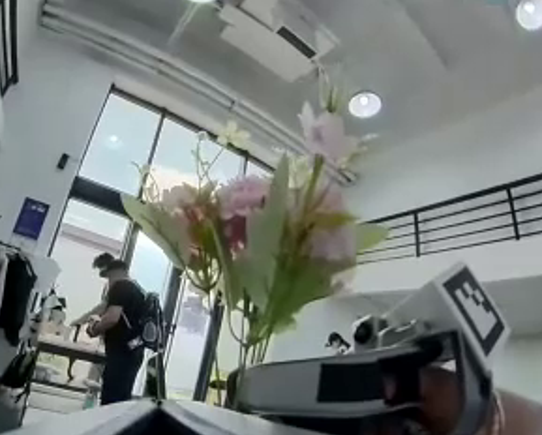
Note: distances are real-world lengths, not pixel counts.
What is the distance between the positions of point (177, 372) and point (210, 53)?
205.76 inches

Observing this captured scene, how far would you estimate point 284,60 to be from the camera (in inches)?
174.26

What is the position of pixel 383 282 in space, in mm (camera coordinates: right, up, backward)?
(1926, -1024, -4962)

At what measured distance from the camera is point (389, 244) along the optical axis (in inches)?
205.92

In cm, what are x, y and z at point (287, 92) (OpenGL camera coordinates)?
(41.4, 237.0, -559.2)

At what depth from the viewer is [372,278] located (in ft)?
16.793

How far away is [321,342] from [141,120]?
15.796 ft

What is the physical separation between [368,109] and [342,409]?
213.11 inches

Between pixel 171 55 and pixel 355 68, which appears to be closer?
pixel 171 55

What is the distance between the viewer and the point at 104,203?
324.0 cm

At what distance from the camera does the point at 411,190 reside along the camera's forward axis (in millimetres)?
5343

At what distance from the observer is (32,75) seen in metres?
2.788

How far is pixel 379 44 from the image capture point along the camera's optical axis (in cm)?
470.6

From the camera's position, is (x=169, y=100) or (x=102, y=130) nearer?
(x=102, y=130)

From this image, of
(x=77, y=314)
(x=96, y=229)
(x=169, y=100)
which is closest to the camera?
(x=77, y=314)

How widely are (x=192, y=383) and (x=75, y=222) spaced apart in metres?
2.785

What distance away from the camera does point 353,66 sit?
16.859ft

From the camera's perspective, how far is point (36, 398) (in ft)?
5.762

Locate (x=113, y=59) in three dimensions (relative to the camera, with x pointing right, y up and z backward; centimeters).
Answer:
(-220.9, 260.4, -376.3)

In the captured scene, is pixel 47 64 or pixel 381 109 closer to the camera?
pixel 47 64

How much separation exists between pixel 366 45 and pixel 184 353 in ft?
18.483

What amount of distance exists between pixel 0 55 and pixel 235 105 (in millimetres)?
3453

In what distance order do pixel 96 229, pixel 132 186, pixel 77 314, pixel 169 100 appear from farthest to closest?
pixel 169 100, pixel 132 186, pixel 96 229, pixel 77 314
